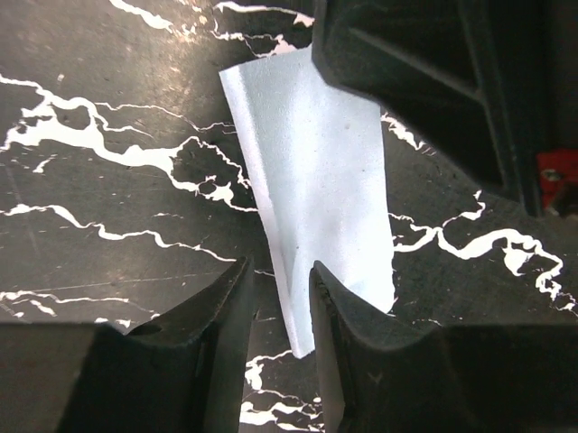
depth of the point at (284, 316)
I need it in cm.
The depth is 18.0 cm.
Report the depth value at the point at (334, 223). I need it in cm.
16.9 cm or so.
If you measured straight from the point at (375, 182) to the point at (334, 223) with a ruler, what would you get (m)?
Close to 0.027 m.
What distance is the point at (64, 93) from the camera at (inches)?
The depth is 5.3 in.
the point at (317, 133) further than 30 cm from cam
No
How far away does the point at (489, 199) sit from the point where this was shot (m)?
0.180 m from the camera.
